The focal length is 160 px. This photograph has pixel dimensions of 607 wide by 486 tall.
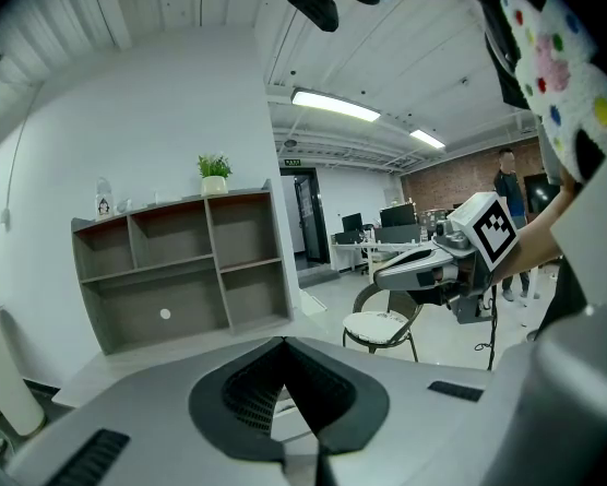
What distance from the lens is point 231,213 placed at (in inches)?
27.05

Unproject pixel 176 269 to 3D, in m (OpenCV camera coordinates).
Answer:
(-0.539, 0.106, 0.577)

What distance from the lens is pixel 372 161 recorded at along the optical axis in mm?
4464

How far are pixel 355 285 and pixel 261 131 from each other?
3231 millimetres

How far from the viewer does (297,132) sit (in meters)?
2.608

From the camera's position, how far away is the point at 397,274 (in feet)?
0.665

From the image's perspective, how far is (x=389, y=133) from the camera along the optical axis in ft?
10.426

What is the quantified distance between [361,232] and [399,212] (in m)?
0.984

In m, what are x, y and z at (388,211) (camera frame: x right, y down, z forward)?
(1.407, -0.535, 2.599)

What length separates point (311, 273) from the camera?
4144 mm

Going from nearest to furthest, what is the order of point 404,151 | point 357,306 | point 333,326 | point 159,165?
point 159,165, point 357,306, point 333,326, point 404,151

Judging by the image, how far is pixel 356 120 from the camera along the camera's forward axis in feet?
8.743

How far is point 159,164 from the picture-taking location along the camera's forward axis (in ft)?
1.813

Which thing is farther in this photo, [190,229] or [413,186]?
[413,186]

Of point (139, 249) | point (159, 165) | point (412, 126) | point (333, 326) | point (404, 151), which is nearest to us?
point (139, 249)

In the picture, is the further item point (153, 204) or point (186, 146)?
point (186, 146)

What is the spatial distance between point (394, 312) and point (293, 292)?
35.97 inches

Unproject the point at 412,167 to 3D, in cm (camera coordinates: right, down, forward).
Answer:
(363.9, -253.4, 481.1)

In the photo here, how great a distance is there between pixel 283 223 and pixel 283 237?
0.229 feet

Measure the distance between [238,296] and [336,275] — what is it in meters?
3.578

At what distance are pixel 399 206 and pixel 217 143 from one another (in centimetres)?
255.2

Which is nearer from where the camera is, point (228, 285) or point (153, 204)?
point (153, 204)

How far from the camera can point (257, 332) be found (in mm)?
592
